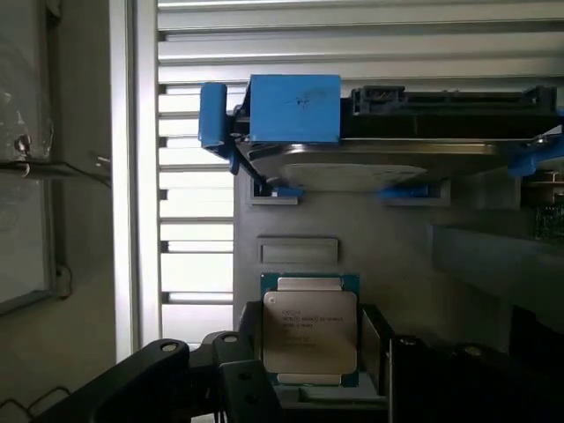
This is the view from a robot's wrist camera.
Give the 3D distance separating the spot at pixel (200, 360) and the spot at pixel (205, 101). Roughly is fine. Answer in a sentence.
In the real scene, the spot at pixel (200, 360) and the spot at pixel (205, 101) are separated by 7 cm, point to point.
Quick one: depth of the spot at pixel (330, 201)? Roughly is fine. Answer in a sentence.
The spot at pixel (330, 201) sits 25 cm from the camera.
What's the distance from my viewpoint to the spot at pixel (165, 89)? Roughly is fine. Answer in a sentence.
The spot at pixel (165, 89) sits 27 cm from the camera.
